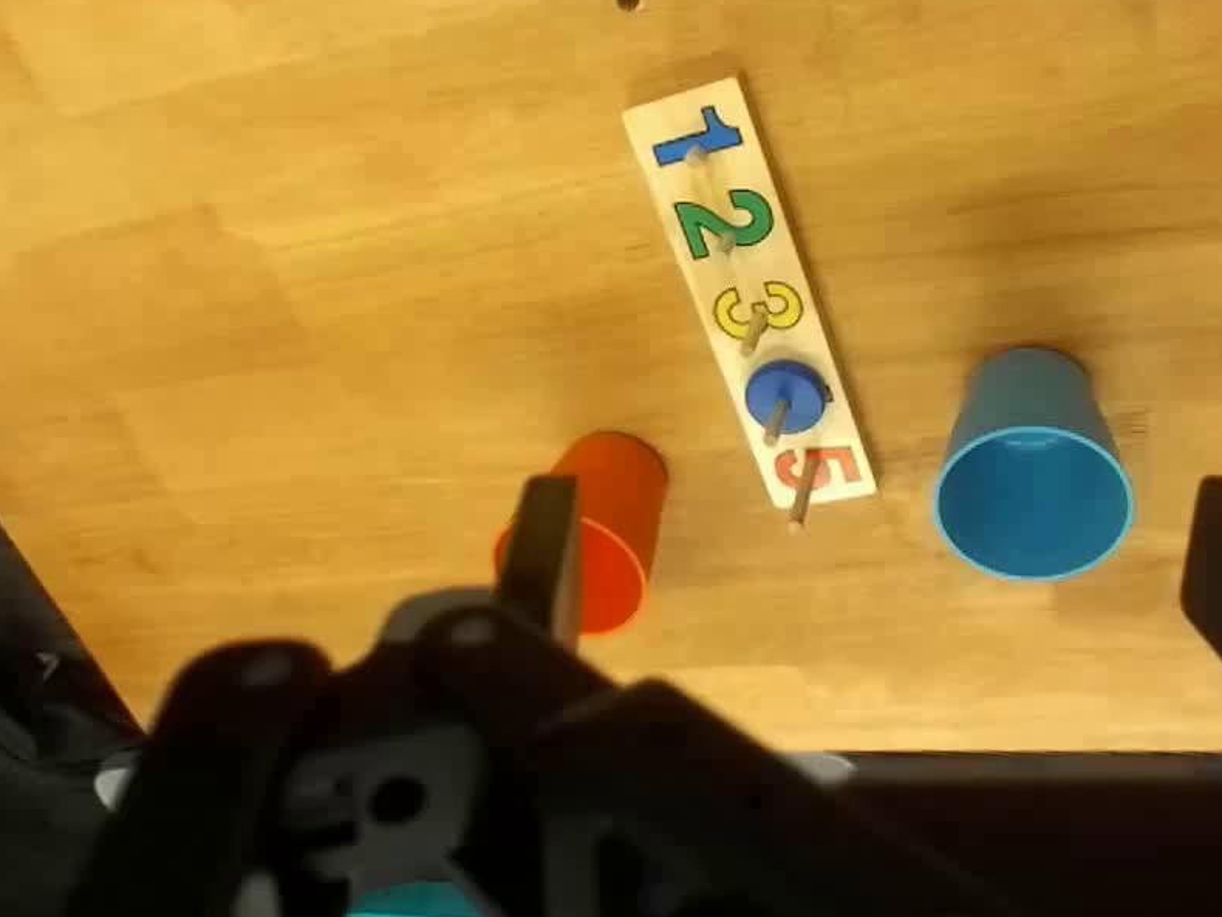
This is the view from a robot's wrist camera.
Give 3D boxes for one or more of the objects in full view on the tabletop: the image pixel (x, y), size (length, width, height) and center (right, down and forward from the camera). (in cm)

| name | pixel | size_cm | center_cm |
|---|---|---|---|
| blue cup | [1032, 484] | [8.1, 7.6, 8.3] | [17.9, -0.2, 47.7] |

